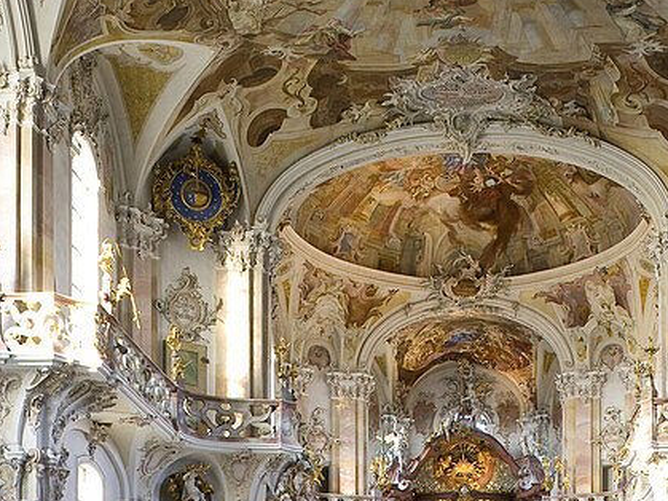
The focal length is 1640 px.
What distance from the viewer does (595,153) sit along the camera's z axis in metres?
35.3

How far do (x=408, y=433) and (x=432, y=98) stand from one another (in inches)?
718

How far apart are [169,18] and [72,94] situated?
216cm

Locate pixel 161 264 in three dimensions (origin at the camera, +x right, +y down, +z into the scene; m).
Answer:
(-3.61, 0.29, 34.80)

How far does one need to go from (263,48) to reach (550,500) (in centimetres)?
1793

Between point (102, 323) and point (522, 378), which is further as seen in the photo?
point (522, 378)

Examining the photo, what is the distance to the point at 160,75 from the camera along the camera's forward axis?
31281 mm

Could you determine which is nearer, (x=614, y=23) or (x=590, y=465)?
(x=614, y=23)

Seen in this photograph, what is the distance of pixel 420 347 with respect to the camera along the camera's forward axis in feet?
160

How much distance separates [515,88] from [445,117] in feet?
6.37

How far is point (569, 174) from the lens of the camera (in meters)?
40.6

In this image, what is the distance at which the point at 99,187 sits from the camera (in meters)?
30.8

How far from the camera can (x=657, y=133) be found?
34129mm

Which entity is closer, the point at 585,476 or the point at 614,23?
the point at 614,23

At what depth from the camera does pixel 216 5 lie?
2924 cm

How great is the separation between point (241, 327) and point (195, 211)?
277 centimetres

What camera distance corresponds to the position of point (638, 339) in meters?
41.2

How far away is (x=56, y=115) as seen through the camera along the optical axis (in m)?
27.1

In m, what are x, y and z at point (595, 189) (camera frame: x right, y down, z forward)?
(6.54, -1.54, 40.74)

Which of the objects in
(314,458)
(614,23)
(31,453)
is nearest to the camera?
(31,453)

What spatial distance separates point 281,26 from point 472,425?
21.7 metres

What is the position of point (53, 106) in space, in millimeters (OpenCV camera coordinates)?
(-4500, -2318, 26784)

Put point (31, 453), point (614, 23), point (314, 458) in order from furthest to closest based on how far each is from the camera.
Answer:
point (314, 458), point (614, 23), point (31, 453)
